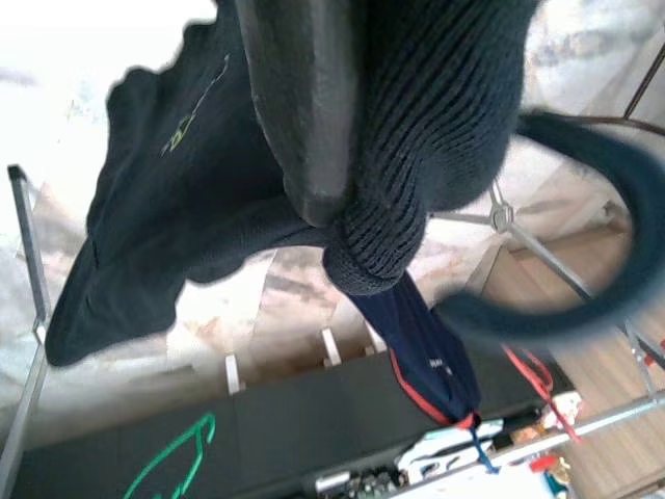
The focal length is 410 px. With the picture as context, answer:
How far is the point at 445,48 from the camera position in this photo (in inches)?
2.53

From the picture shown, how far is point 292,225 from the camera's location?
11.3 cm

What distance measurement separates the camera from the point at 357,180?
0.280 ft

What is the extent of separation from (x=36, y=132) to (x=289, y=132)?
1035 millimetres

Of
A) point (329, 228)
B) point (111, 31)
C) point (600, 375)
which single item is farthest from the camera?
point (600, 375)

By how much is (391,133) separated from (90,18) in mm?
939

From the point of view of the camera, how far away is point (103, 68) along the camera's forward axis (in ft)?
2.724

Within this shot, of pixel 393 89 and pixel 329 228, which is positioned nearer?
pixel 393 89

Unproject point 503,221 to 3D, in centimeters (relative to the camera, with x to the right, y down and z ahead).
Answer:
(45.4, -9.2, 112.2)

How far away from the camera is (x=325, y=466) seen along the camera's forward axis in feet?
4.154

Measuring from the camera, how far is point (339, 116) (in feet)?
0.259

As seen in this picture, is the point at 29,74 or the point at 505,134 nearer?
the point at 505,134

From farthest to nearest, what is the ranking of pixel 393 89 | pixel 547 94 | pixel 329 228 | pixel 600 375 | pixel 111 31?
1. pixel 600 375
2. pixel 547 94
3. pixel 111 31
4. pixel 329 228
5. pixel 393 89

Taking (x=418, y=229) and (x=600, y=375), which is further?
(x=600, y=375)

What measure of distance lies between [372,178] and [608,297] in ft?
0.241

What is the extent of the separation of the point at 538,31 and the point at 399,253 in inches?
49.77

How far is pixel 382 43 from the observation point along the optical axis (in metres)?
0.069

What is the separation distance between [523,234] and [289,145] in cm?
112.3

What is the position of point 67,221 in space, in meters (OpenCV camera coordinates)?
(-0.672, -0.085, 1.032)

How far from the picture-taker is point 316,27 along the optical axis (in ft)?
0.222

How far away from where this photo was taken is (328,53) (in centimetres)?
7.0

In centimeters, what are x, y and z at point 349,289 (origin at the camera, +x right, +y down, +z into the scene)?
(0.3, 0.8, 10.0)

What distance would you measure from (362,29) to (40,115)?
1032 millimetres
